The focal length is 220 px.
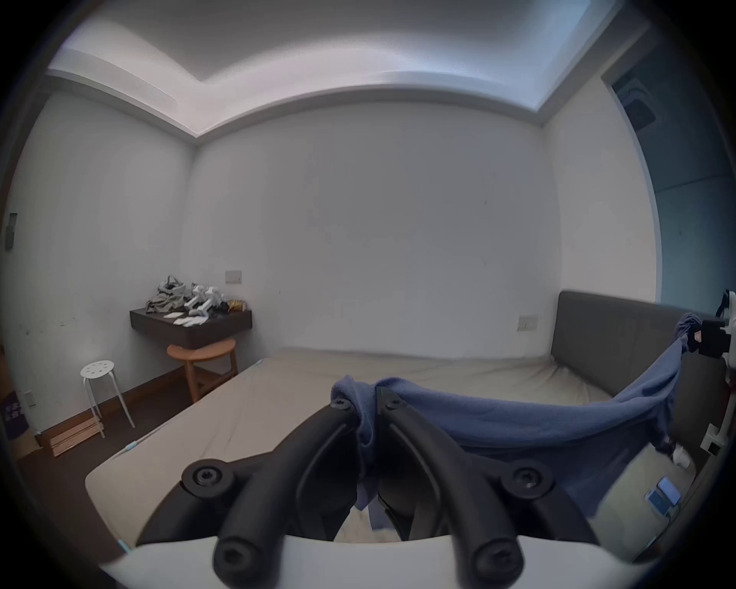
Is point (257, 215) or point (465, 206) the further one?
point (257, 215)

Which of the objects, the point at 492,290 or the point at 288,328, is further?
the point at 288,328

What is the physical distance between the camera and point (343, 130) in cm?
128.8

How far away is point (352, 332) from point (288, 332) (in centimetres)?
47.3

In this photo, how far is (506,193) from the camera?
1197mm

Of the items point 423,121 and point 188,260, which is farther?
point 188,260

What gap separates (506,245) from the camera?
1.240 metres

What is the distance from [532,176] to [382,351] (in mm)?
1695

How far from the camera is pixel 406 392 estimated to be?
123 millimetres

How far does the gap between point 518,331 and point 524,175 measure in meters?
1.136

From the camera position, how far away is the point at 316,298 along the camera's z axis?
143.7cm

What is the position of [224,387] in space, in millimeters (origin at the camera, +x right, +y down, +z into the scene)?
(-693, 443, 845)

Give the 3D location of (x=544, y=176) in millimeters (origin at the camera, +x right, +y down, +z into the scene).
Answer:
(1336, -904, 1129)

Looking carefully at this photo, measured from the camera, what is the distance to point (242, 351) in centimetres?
156.4

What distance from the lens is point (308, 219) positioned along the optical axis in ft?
4.559

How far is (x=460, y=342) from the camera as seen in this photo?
134.2cm

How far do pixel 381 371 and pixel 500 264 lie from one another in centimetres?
102.3

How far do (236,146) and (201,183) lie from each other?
48.3 cm

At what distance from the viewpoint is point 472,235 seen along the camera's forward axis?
126.7 centimetres

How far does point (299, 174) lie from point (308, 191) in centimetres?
16.9

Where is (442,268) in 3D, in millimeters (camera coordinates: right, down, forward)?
(471, -170, 1314)
